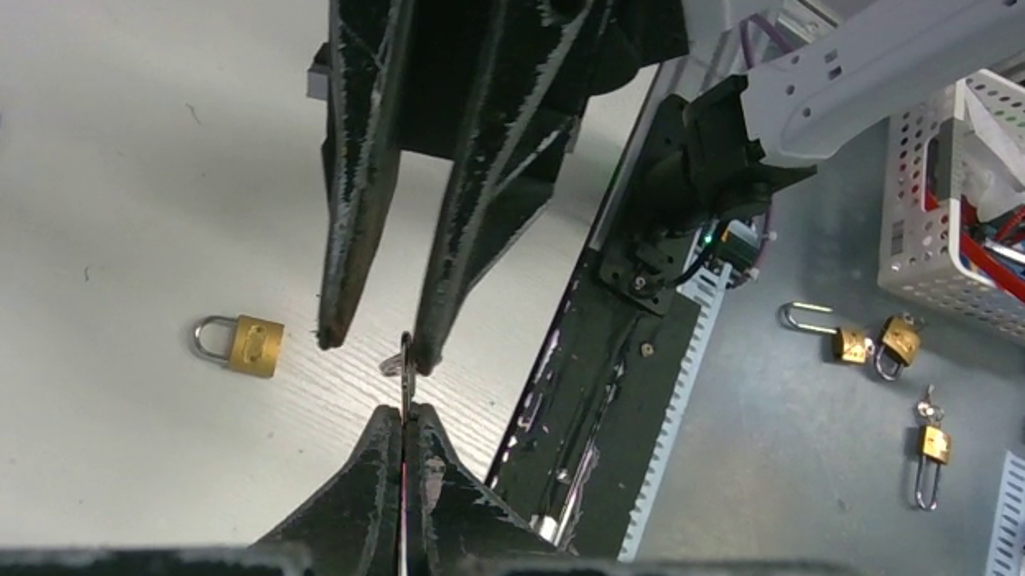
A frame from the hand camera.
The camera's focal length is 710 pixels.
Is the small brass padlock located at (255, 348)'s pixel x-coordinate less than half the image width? yes
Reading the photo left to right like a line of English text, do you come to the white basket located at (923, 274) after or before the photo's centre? after
